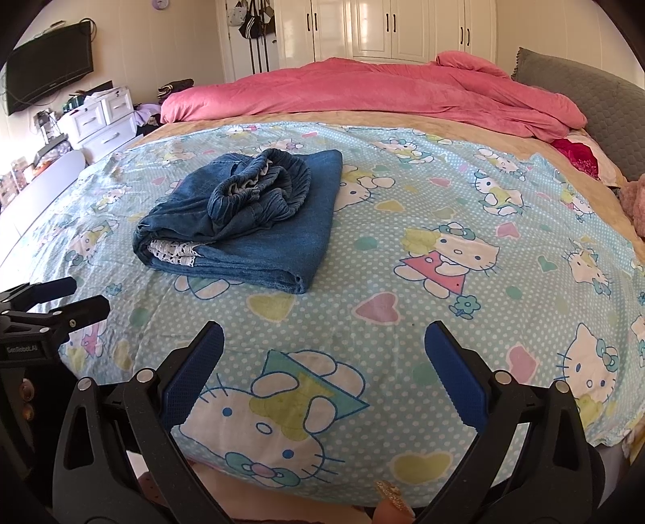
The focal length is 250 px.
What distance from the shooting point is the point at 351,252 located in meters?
0.21

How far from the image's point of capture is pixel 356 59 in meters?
1.93

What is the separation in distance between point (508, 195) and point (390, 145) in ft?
0.77

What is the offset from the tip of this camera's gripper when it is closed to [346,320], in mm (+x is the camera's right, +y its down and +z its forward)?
(16, 6, 33)

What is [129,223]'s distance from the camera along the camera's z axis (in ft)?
0.92

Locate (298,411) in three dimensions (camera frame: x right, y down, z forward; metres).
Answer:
(-0.014, 0.091, 0.126)

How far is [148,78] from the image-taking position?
1.41 m

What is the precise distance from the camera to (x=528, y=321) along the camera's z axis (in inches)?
5.48

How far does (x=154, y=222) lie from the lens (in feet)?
0.60

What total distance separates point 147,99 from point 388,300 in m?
2.60

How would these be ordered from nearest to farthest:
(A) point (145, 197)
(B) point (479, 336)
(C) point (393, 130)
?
(B) point (479, 336) → (A) point (145, 197) → (C) point (393, 130)

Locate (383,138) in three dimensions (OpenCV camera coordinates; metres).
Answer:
(0.120, -0.234, 0.439)

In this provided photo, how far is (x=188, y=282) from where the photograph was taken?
197 millimetres

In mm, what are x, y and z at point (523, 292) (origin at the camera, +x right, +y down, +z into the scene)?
(172, 30, 160)

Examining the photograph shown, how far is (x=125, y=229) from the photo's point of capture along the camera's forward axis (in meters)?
0.27

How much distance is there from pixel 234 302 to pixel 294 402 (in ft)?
0.29

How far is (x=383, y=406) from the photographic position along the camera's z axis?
0.12 m

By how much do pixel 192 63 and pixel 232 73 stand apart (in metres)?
0.80

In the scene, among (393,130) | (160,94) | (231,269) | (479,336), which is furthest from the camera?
(160,94)

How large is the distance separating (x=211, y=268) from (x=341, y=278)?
10.9 cm

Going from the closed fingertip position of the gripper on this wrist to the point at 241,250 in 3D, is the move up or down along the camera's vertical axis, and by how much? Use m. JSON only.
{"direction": "up", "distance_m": 0.043}

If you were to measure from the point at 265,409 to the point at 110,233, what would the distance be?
0.33m

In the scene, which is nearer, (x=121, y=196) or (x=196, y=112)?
(x=121, y=196)

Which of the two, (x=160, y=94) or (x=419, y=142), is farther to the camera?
(x=160, y=94)

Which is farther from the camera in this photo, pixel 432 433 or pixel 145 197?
pixel 145 197

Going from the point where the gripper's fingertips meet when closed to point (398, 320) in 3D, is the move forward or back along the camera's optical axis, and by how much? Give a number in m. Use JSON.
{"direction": "forward", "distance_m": 0.028}

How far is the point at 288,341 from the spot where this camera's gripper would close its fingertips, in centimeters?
4.0
